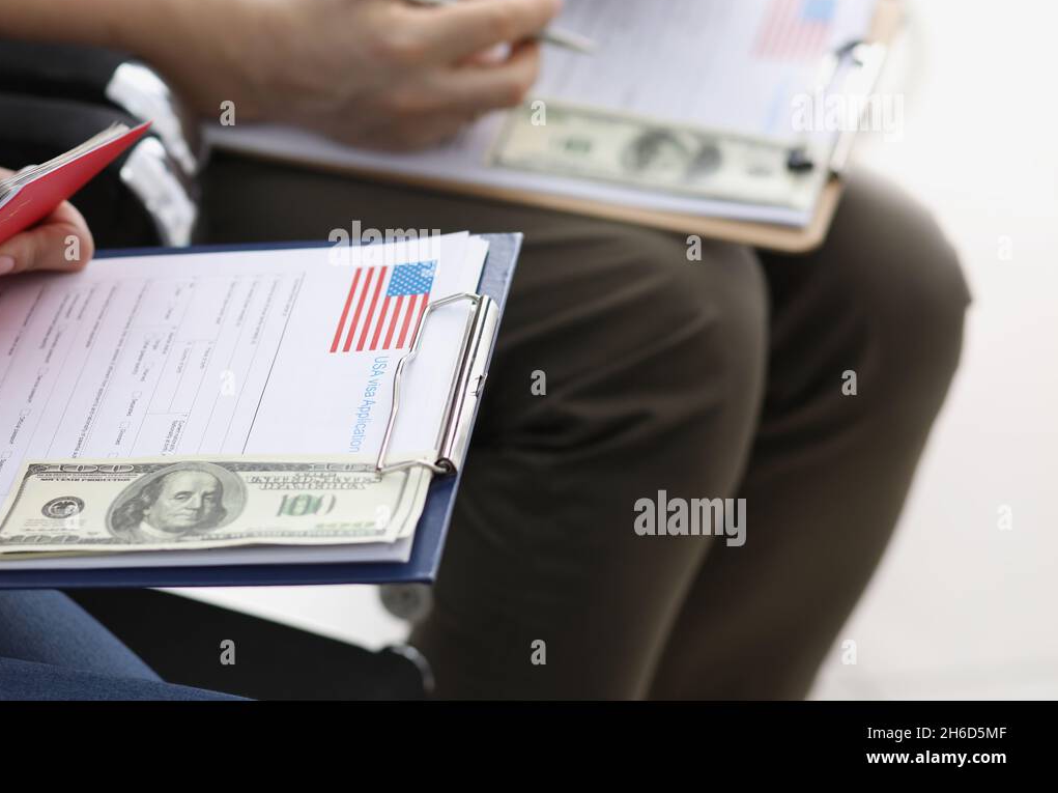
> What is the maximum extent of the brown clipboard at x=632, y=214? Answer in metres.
Around 0.280 m, longest side.
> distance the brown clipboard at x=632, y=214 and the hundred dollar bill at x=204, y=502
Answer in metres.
The distance is about 0.315 m.
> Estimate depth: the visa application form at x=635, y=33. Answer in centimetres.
It's roughly 100.8 cm from the lens.
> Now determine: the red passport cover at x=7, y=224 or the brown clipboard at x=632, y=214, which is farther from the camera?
The farther one is the brown clipboard.
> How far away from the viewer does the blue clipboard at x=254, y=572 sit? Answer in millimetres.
That's 674 mm.
